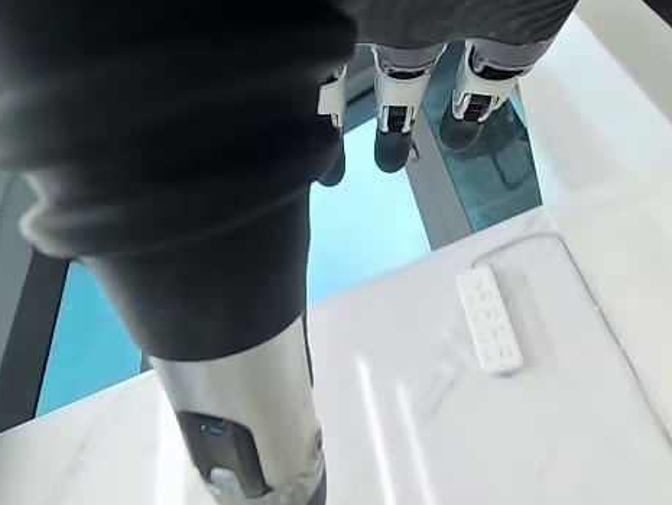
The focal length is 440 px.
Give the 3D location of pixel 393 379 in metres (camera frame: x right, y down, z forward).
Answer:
(0.097, 0.216, 0.743)

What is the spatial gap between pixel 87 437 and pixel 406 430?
646 mm

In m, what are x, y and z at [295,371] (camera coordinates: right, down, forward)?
(-0.006, 0.019, 0.068)

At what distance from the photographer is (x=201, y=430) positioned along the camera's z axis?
0.064m

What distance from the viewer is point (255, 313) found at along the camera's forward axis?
0.194 feet

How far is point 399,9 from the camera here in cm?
7.7

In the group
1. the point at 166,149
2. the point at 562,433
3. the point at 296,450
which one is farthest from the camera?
the point at 562,433

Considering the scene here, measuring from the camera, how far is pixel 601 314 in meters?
0.531

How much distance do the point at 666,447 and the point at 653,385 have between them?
17.9cm

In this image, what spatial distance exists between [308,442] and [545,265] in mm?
618

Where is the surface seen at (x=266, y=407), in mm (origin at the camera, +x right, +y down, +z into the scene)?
(-11, 23, 64)

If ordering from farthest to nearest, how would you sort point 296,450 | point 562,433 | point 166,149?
point 562,433, point 296,450, point 166,149

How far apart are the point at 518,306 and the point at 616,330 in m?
0.261

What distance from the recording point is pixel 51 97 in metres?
0.045

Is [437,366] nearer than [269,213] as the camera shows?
No

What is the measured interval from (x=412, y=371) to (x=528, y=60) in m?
0.674

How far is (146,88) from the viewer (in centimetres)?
4.6

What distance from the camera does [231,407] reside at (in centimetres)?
6.2

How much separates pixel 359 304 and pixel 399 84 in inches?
27.49

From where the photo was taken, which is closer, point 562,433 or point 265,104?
point 265,104

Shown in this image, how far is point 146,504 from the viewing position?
0.739m

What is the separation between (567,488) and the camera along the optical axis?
59.6 cm

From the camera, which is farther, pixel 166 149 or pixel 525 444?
pixel 525 444
